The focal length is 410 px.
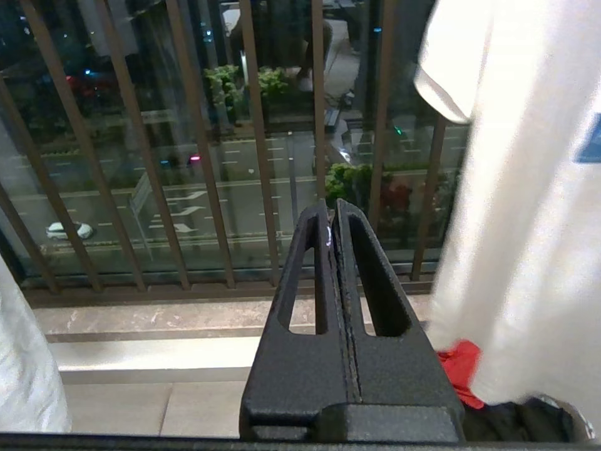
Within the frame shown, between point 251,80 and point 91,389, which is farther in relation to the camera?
point 91,389

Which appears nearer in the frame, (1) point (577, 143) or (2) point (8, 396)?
(1) point (577, 143)

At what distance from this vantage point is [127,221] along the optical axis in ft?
3.45

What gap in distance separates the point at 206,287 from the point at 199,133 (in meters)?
0.47

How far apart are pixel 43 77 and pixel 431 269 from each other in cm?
103.4

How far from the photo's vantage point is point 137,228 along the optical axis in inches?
42.16

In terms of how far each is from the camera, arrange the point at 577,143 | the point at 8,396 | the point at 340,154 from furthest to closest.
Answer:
the point at 340,154 > the point at 8,396 > the point at 577,143

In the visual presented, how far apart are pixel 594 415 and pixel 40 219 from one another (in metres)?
1.21

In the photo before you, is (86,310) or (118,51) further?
(86,310)

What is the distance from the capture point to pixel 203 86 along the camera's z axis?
840mm

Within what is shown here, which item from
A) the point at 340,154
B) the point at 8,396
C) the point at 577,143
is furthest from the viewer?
the point at 340,154

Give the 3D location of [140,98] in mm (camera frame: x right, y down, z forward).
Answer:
(-338, -268, 854)

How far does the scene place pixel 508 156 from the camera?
46.7 cm

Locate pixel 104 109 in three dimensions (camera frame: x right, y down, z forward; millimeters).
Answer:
(-422, -250, 867)

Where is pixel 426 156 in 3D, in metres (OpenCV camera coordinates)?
(0.290, -0.158, 0.944)

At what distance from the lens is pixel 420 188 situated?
994 millimetres

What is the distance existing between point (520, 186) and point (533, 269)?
97 millimetres

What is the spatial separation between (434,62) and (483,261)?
266mm

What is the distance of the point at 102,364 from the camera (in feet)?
4.04

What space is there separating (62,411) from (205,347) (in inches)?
18.00

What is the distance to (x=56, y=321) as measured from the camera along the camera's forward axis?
115.1 cm

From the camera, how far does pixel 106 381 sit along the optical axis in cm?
128.4

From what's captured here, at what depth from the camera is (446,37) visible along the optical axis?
433 millimetres
